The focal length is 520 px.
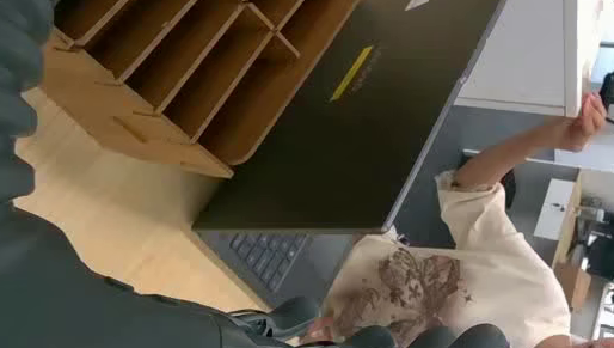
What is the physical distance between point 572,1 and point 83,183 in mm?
517

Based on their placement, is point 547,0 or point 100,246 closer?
point 100,246

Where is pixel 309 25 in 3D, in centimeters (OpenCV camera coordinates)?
(0.4, -11.1, 40.0)

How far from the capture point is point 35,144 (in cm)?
37.6

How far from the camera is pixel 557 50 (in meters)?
0.606

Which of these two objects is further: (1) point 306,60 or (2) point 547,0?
(2) point 547,0

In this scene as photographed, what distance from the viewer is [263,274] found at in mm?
582

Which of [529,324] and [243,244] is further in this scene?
[529,324]

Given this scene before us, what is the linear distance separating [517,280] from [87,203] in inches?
28.70

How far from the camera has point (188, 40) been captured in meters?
0.350

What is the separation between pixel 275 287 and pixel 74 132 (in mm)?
289

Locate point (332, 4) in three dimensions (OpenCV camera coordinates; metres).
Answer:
(0.021, -0.130, 0.406)

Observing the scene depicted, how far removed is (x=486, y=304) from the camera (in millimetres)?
869

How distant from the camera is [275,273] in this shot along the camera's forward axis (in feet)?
1.958

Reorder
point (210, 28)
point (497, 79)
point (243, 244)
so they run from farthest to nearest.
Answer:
point (497, 79)
point (243, 244)
point (210, 28)

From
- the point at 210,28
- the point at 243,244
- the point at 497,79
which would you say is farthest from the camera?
the point at 497,79

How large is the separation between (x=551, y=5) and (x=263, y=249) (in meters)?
0.426

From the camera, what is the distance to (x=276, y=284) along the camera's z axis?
60.2cm

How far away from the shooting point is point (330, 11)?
1.319 ft

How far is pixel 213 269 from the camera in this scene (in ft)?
1.731

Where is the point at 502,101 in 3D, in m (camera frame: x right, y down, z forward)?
(0.278, -0.104, 0.710)

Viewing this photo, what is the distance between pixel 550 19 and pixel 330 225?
42.0 centimetres

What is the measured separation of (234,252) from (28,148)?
0.735ft
